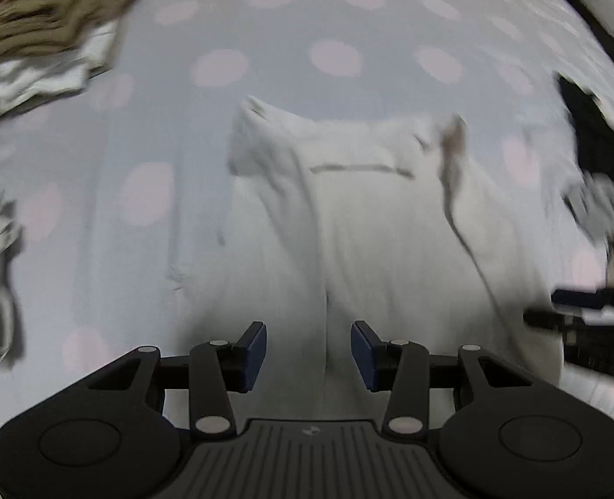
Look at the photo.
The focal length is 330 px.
Is it the point at (398, 295) or the point at (439, 74) that's closer to the camera? Answer in a sentence.

Depth-wise, of the point at (398, 295) and the point at (439, 74), the nearer is the point at (398, 295).

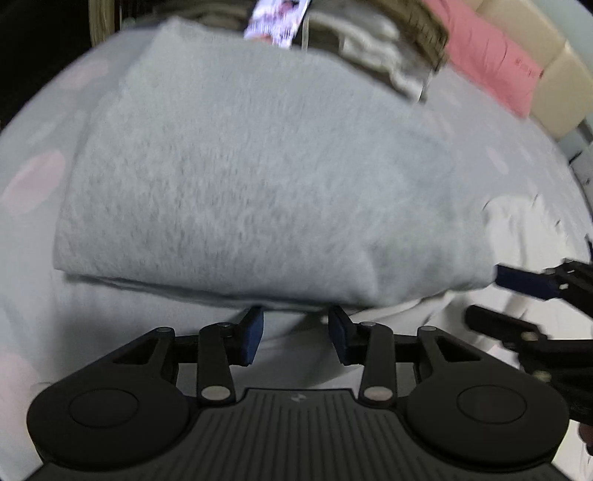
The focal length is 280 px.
Is it the point at (216, 214) or the point at (412, 243) that's closer to the camera? Answer in a sentence.

Depth-wise, of the point at (216, 214) and the point at (412, 243), the nearer is the point at (216, 214).

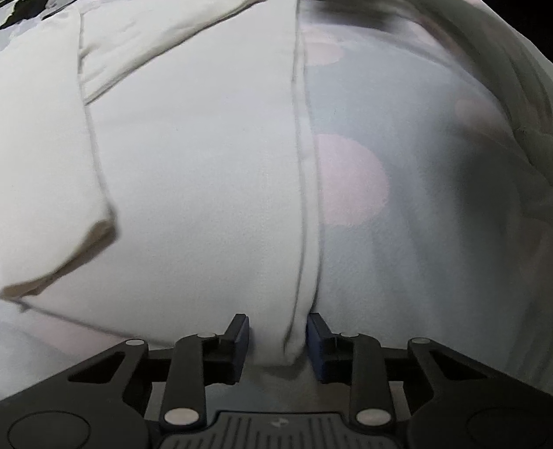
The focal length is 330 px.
Is it the point at (163, 287) or the point at (470, 157) that's closer to the camera? Answer in a sentence.

Depth-wise, of the point at (163, 287) and the point at (470, 157), the nearer is the point at (163, 287).

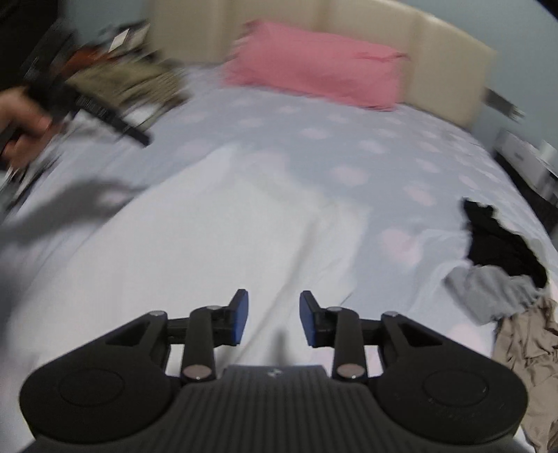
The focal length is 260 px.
Is it the point at (89, 251) or the point at (242, 127) that's closer to the camera? Answer in a sentence.

Depth-wise, of the point at (89, 251) and the point at (242, 127), the nearer is the point at (89, 251).

